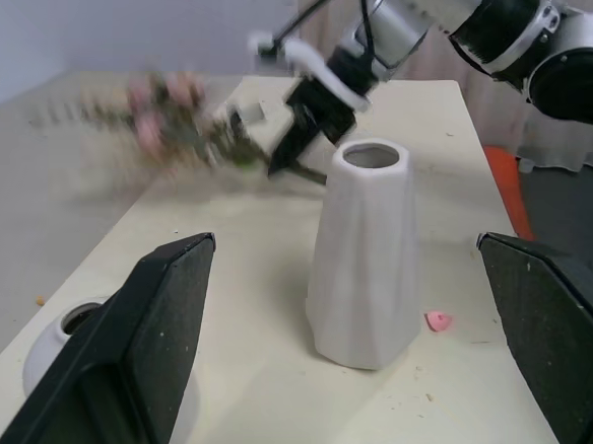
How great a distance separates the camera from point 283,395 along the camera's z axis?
0.25 meters

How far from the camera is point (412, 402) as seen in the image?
243mm

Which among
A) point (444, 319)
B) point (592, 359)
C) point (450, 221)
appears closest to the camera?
point (592, 359)

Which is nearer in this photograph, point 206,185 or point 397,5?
point 397,5

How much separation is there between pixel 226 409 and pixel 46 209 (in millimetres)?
318

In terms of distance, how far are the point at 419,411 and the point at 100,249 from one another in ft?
1.00

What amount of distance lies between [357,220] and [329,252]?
0.03m

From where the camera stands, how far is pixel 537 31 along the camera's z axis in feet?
0.96

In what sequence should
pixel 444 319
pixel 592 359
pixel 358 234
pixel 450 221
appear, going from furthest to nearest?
pixel 450 221
pixel 444 319
pixel 358 234
pixel 592 359

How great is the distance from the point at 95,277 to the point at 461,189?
1.208ft

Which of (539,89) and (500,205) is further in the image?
(500,205)

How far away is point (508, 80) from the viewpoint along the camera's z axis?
0.33 metres

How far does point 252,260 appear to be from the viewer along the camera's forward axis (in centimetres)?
34.9

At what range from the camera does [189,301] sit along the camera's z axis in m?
0.09

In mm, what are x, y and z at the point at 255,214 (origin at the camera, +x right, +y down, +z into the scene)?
(-41, -8, 404)

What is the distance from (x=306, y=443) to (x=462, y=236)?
0.752 feet

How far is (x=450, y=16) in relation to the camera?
0.998 ft

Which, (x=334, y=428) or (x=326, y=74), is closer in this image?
(x=334, y=428)

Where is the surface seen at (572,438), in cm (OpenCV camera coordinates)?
(4.8, 3.8, 6.8)

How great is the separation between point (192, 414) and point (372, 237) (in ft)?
0.50

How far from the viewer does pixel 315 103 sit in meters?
0.34

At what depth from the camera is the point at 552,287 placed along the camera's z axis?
0.07 meters

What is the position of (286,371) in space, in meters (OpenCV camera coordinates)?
(-0.006, 0.099, 0.264)
